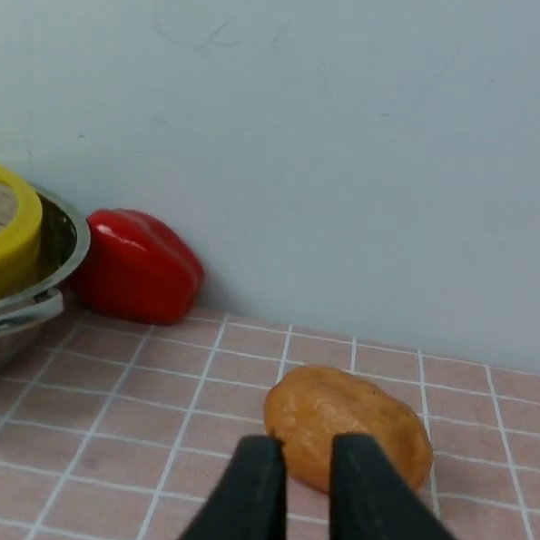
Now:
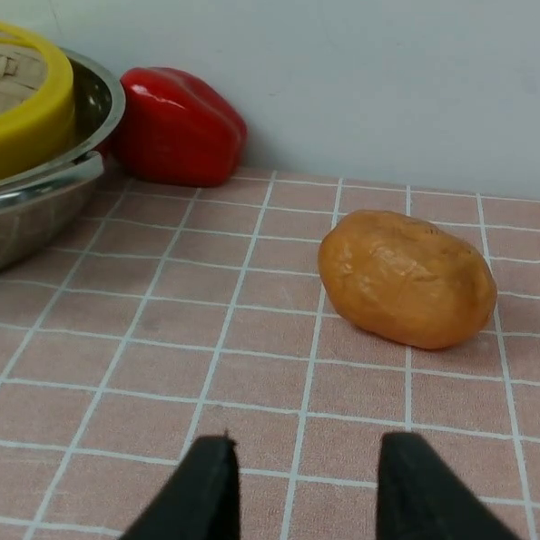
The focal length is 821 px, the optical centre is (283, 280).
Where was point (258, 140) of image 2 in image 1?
[214, 282]
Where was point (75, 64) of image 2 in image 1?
[44, 201]
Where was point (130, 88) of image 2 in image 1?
[95, 227]
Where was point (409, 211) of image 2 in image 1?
[354, 365]
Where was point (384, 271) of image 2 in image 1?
[326, 426]
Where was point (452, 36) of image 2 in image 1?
[401, 206]
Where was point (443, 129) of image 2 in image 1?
[389, 288]
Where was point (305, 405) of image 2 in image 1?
out of view
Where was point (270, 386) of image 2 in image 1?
hidden
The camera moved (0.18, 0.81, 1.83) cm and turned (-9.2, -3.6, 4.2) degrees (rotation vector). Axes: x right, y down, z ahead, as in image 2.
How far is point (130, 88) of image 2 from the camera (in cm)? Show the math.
In image 1: (95, 227)
Lens distortion: small
Corrected for the turn = (95, 227) rotated by (9.2, 3.6, -4.2) degrees = (137, 106)
Parallax in y = 106 − 88 = 18 px
Pixels from centre = 106 − 280 = -174 px
Depth = (focal length × move down − pixels from centre × move ahead) / parallax = (821 × 0.81 − (-174) × 1.83) / 18 = (665.01 − (-318.42)) / 18 = 983.43 / 18 = 54.6 cm
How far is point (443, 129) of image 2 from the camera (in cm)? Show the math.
In image 1: (389, 288)
Lens distortion: small
Corrected for the turn = (389, 288) rotated by (9.2, 3.6, -4.2) degrees = (439, 145)
Parallax in y = 145 − 129 = 16 px
Pixels from centre = 145 − 280 = -135 px
Depth = (focal length × move down − pixels from centre × move ahead) / parallax = (821 × 0.81 − (-135) × 1.83) / 16 = (665.01 − (-247.05)) / 16 = 912.06 / 16 = 57.0 cm
